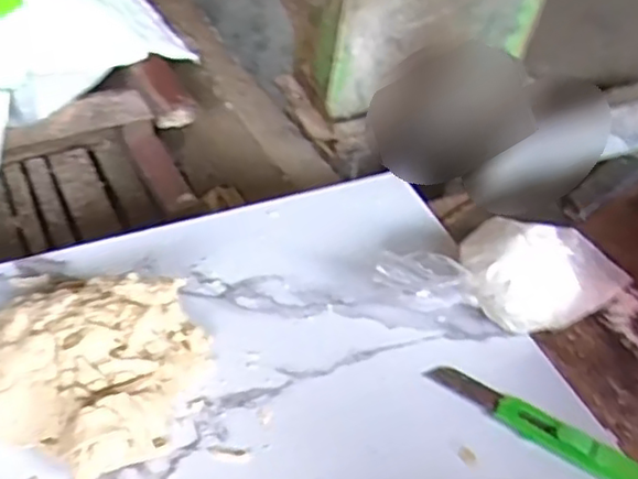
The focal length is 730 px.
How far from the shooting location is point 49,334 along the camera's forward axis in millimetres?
466

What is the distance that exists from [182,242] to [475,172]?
27.59 inches

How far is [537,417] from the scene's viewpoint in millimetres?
520

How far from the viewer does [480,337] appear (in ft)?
1.878

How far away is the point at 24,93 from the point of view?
0.951 metres

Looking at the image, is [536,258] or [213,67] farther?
[213,67]

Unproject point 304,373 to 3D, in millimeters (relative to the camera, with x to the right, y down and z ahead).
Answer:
(-11, 97, 534)

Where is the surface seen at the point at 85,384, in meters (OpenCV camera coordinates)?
(-0.144, 0.090, 0.452)

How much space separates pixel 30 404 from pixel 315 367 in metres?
0.197

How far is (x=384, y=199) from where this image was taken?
67.9cm

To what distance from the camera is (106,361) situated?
0.461m

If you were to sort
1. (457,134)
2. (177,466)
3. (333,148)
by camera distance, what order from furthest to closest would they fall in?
(457,134) → (333,148) → (177,466)

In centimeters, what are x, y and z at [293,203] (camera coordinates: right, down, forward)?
(-2.3, -3.3, 66.8)

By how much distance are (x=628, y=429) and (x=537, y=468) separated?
0.096 m

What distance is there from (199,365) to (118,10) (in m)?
0.701

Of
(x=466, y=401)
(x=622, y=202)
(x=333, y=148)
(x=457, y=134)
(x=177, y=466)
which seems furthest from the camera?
(x=457, y=134)

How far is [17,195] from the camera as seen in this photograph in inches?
45.68

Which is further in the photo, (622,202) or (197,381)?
(622,202)

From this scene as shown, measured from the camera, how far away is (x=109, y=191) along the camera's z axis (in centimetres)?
119.2

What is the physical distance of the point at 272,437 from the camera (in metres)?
0.493

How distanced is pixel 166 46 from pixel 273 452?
778mm

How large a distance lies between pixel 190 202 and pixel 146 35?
0.258 meters

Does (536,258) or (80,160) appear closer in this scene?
(536,258)
